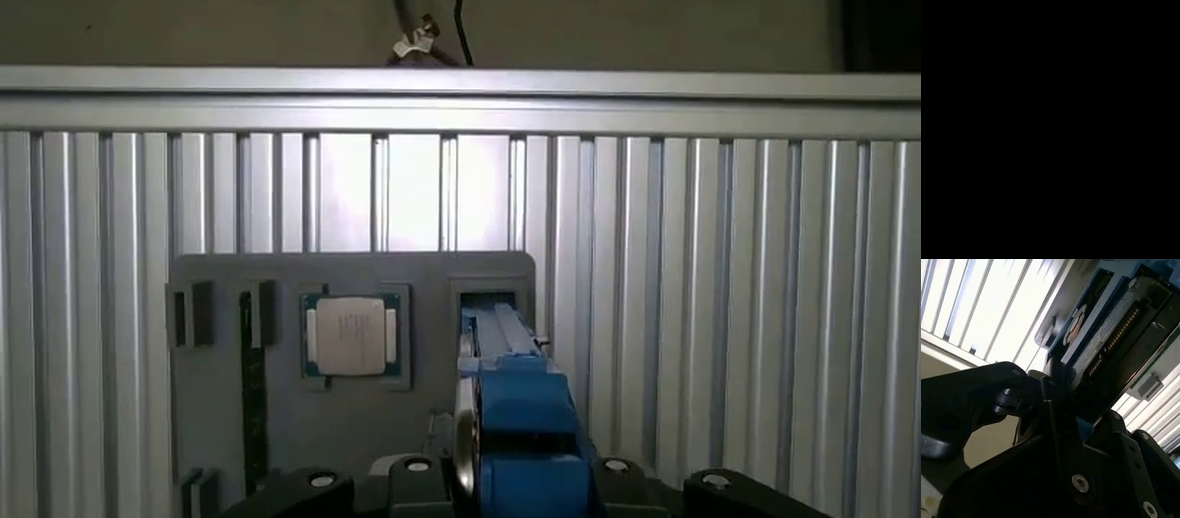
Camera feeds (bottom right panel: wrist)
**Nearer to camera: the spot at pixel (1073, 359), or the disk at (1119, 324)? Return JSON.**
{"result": "disk at (1119, 324)"}

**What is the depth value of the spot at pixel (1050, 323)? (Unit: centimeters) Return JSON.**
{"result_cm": 28.9}

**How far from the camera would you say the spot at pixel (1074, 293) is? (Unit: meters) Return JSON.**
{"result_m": 0.271}

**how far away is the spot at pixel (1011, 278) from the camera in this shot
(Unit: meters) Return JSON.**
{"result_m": 0.273}

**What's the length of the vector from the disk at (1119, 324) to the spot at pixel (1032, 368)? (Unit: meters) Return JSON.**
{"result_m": 0.242}

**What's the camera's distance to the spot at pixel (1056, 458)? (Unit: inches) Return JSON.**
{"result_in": 2.7}

